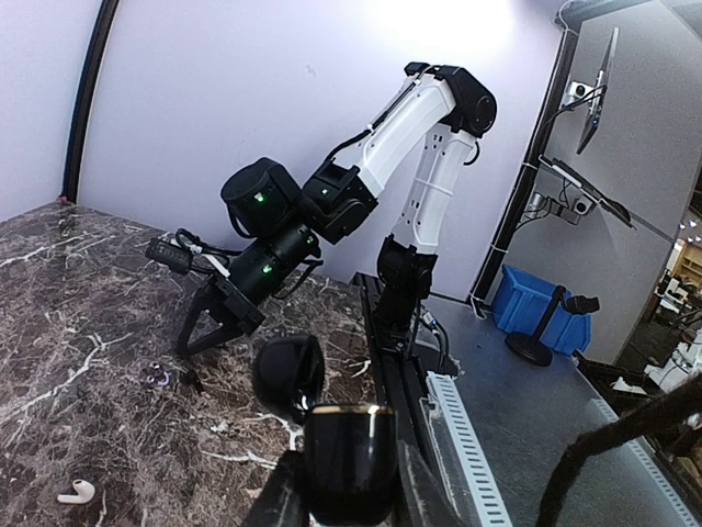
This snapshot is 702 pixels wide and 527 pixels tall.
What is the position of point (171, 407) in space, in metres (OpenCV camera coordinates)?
(-0.165, 0.138, 0.323)

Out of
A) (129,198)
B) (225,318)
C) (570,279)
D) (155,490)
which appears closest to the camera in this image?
(155,490)

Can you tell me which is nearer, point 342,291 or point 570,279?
point 342,291

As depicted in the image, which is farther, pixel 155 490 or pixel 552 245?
pixel 552 245

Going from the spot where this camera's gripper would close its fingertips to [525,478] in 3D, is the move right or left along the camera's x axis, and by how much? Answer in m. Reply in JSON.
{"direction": "right", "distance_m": 0.215}

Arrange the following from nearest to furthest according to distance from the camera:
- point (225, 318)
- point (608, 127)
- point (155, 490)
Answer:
point (155, 490), point (225, 318), point (608, 127)

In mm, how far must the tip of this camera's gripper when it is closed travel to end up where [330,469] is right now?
26

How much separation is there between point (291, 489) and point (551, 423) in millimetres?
557

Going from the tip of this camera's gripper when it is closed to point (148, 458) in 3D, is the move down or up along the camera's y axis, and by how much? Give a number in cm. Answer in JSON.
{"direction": "down", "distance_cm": 10.8}

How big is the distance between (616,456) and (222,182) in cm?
89.7

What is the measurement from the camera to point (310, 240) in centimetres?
42.6

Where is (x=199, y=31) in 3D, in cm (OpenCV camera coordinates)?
(-29.9, -49.1, 64.7)

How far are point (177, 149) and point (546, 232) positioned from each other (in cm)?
101.5

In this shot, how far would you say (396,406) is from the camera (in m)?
0.440

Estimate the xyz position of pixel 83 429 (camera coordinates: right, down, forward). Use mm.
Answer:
(-225, 143, 254)

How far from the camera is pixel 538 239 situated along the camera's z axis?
1.014 metres

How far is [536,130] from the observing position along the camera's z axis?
720mm

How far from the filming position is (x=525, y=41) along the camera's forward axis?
65.9 cm

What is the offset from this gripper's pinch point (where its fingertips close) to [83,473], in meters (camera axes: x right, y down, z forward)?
(-0.206, 0.110, 0.124)

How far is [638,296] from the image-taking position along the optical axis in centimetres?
111.0

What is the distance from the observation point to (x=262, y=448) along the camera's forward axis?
0.319m

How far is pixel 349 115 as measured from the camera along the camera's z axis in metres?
0.723

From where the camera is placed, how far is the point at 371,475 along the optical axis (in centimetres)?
6.9

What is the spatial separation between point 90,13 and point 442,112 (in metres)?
0.771

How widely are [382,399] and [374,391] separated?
16 mm

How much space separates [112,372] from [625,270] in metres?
1.449

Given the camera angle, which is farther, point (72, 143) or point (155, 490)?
point (72, 143)
